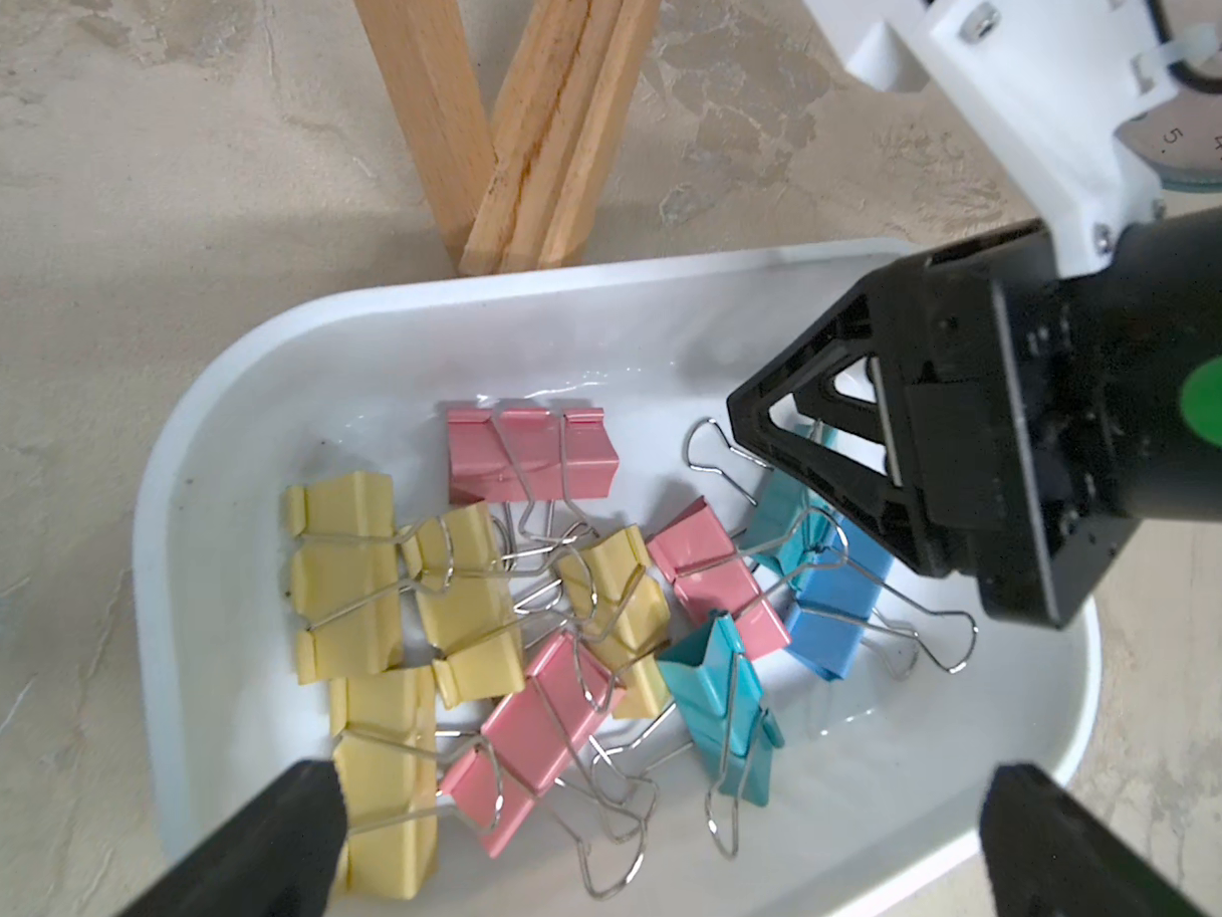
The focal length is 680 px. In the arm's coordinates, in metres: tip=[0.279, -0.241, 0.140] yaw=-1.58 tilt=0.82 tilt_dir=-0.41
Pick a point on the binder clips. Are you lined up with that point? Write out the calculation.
Binder clips: pixel (532, 734)
Spot straight below the gripper: (524, 703)
Offset right in the image ≈ 0.002 m
Offset up in the image ≈ -0.008 m
Image right, in the arm's axes = (cos(yaw), sin(yaw)) = (cos(-1.58), sin(-1.58)) = (-0.009, -1.000)
Image up, in the arm's axes = (-sin(yaw), cos(yaw)) = (1.000, -0.009)
Move = offset right × image right + offset up × image up = 0.002 × (-0.009, -1.000) + (-0.008) × (1.000, -0.009) = (-0.008, -0.002) m
New position = tip + move = (0.279, -0.241) + (-0.008, -0.002) = (0.271, -0.243) m
Length of the move = √((-0.008)² + (-0.002)²) = 0.008 m
Lined up (within 0.02 m)? 0.008 < 0.02, so yes
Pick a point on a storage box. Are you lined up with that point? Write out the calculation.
Storage box: pixel (939, 767)
Spot straight below the gripper: (524, 703)
Offset right in the image ≈ 0.126 m
Offset up in the image ≈ -0.021 m
Image right, in the arm's axes = (cos(yaw), sin(yaw)) = (cos(-1.58), sin(-1.58)) = (-0.009, -1.000)
Image up, in the arm's axes = (-sin(yaw), cos(yaw)) = (1.000, -0.009)
Move = offset right × image right + offset up × image up = 0.126 × (-0.009, -1.000) + (-0.021) × (1.000, -0.009) = (-0.022, -0.126) m
New position = tip + move = (0.279, -0.241) + (-0.022, -0.126) = (0.257, -0.367) m
Length of the move = √((-0.022)² + (-0.126)²) = 0.128 m
Lined up (within 0.02 m)? 0.128 ≥ 0.02, so no
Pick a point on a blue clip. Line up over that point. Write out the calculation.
Blue clip: pixel (833, 622)
Spot straight below the gripper: (524, 703)
Offset right in the image ≈ 0.104 m
Offset up in the image ≈ 0.020 m
Image right, in the arm's axes = (cos(yaw), sin(yaw)) = (cos(-1.58), sin(-1.58)) = (-0.009, -1.000)
Image up, in the arm's axes = (-sin(yaw), cos(yaw)) = (1.000, -0.009)
Move = offset right × image right + offset up × image up = 0.104 × (-0.009, -1.000) + 0.020 × (1.000, -0.009) = (0.019, -0.104) m
New position = tip + move = (0.279, -0.241) + (0.019, -0.104) = (0.298, -0.345) m
Length of the move = √(0.019² + (-0.104)²) = 0.106 m
Lined up already (within 0.02 m)? 0.106 ≥ 0.02, so no
